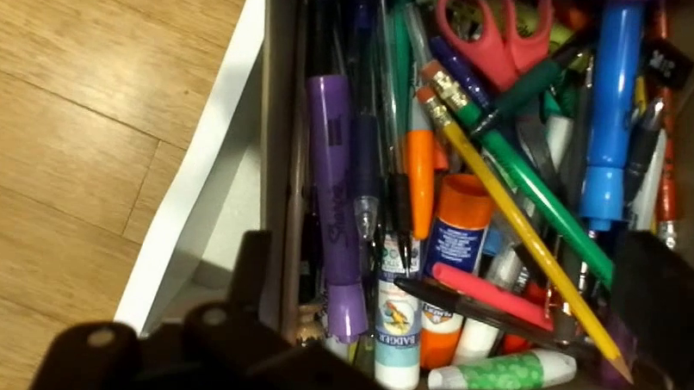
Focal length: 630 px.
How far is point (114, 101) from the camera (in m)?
0.79
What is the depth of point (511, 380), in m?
0.31
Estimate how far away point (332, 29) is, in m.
0.29
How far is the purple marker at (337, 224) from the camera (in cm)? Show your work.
Real size ≈ 12.1 cm
Edge pixels: (326, 74), (347, 346)
Size in pixels = √((347 − 326)² + (346 − 74)²) = 273 px
Depth = focal length × real size ÷ size in pixels = 630 × 12.1 ÷ 273 = 27.9 cm
